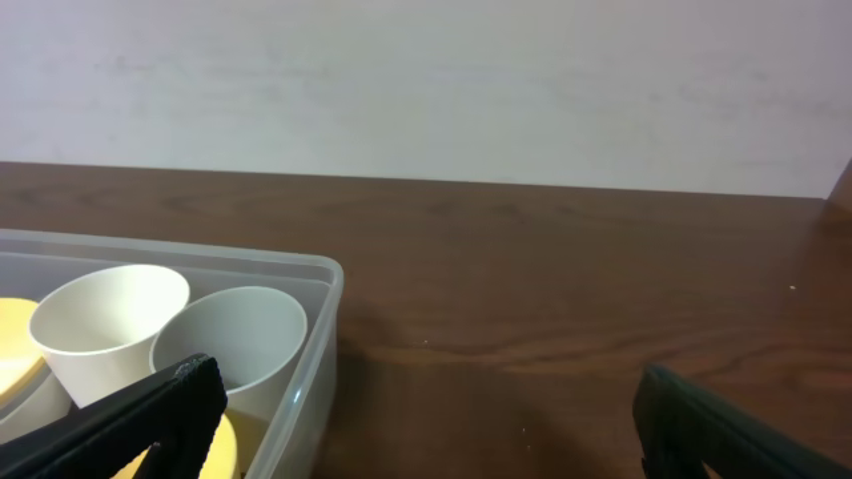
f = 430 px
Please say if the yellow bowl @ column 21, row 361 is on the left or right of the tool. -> I'm going with left.
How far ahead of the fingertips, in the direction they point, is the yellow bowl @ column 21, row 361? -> 107 mm or so.
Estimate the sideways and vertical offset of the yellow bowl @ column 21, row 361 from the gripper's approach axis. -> It's 214 mm to the left and 84 mm down.
